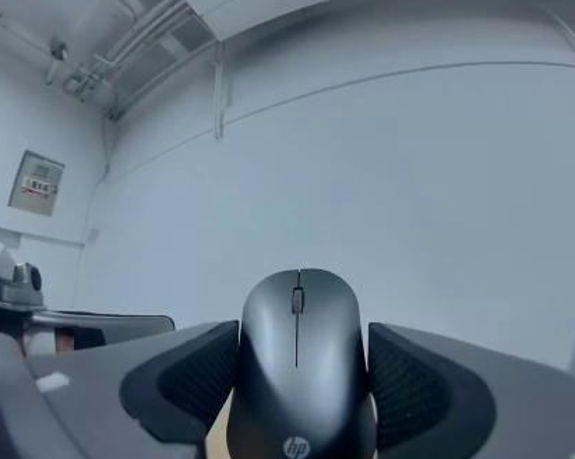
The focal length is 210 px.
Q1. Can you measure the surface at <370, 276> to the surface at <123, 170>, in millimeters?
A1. 2219 millimeters.

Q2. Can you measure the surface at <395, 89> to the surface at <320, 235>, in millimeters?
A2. 792 millimeters.

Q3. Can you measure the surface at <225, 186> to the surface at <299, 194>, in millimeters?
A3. 439 millimeters.

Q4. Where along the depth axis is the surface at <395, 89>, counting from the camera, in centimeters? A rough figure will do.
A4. 83 centimeters.

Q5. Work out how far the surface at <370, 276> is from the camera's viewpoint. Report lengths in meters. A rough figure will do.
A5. 0.74 meters.

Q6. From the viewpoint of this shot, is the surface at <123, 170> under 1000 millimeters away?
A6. No.

